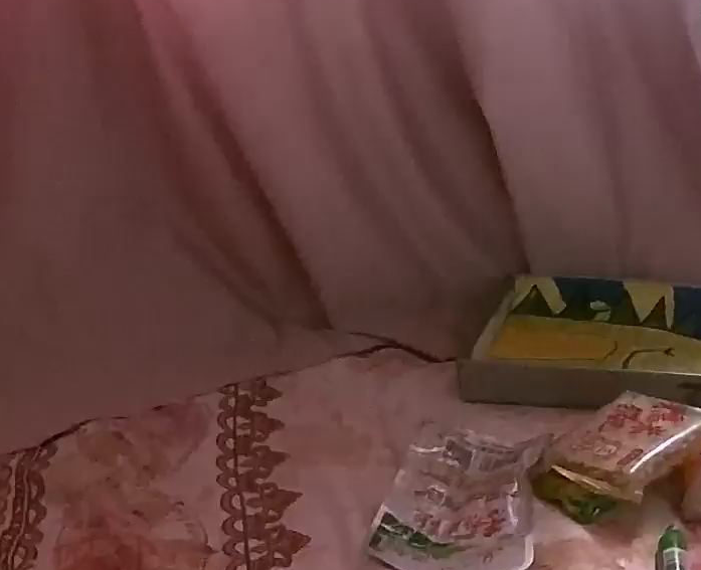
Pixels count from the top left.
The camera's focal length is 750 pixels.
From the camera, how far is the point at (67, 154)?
65.5 centimeters

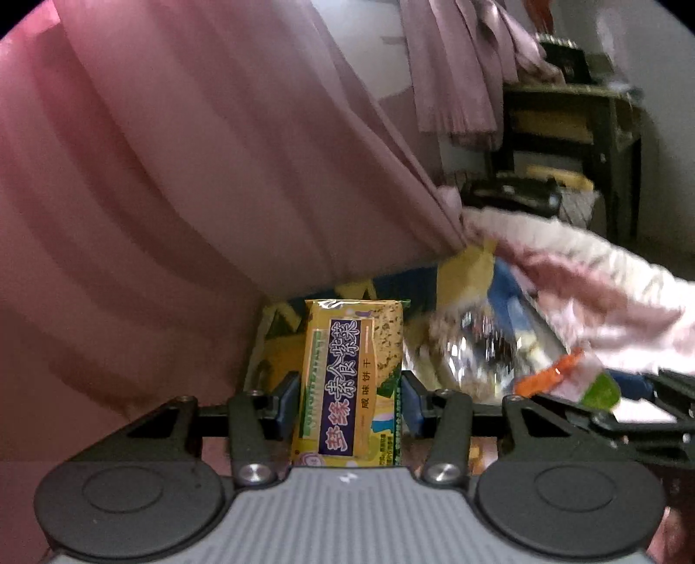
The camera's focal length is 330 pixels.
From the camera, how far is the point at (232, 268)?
41.8 centimeters

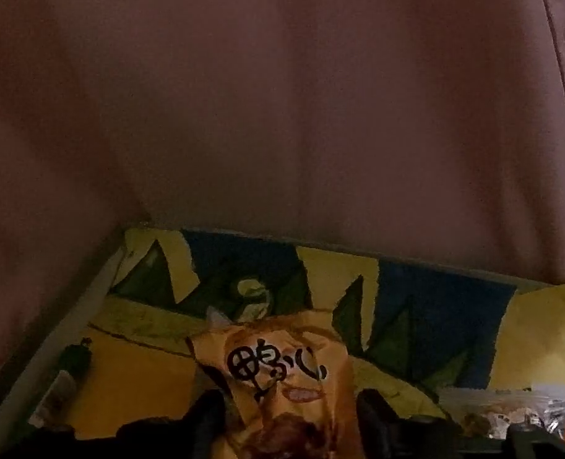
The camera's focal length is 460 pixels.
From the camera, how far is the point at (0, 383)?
18.1 centimeters

